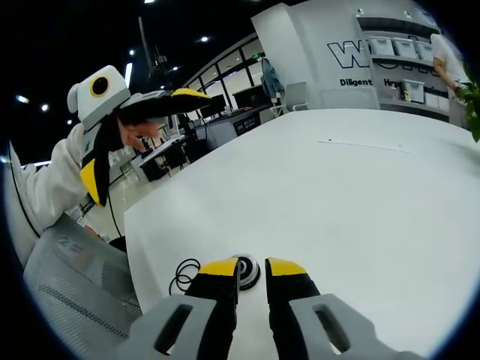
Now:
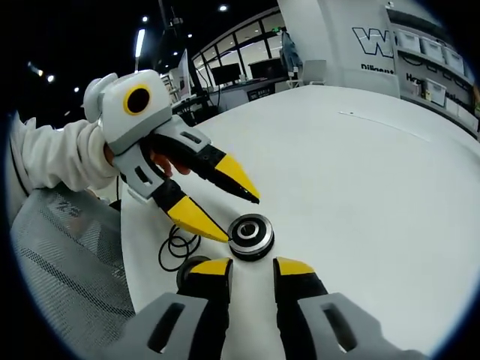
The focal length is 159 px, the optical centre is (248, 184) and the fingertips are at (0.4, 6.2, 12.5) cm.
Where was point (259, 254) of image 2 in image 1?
[249, 284]
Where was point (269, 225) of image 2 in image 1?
[255, 262]
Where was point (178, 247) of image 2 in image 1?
[184, 283]
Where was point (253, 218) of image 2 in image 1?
[242, 258]
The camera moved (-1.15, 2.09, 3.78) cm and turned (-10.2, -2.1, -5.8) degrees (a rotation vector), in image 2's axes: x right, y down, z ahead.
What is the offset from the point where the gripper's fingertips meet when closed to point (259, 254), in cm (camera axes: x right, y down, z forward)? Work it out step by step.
Same point in image 1: (249, 284)
Lens distortion: too large to triangulate
Estimated depth ≈ 12.3 cm
Right of the camera ≈ 0.9 cm
Down from the camera ≈ 5.8 cm
Offset = (right, down, depth) - fingertips = (0.9, 5.8, 12.3) - (0.4, 6.2, 12.5) = (0.5, -0.4, -0.2) cm
Is that point where the fingertips would close? yes
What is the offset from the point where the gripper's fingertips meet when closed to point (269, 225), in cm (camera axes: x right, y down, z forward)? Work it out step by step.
Same point in image 1: (255, 262)
Lens distortion: small
Without the rotation = (255, 262) rotated by (10.2, 2.1, 5.8) degrees = (254, 230)
Parallax in x = 254 - 269 = -15 px
Pixels from centre = 254 - 248 = 6 px
Depth = (focal length × move right - pixels from centre × move ahead) / parallax = (159 × (-1.15) - 6 × 3.78) / (-15) = (-182.85 - 22.68) / (-15) = -205.53 / (-15) = 13.7 cm
Right of the camera ≈ 1.9 cm
Down from the camera ≈ 3.7 cm
Offset = (right, down, depth) - fingertips = (1.9, 3.7, 13.7) - (0.4, 6.2, 12.5) = (1.5, -2.5, 1.2) cm
Is that point where the fingertips would close? no
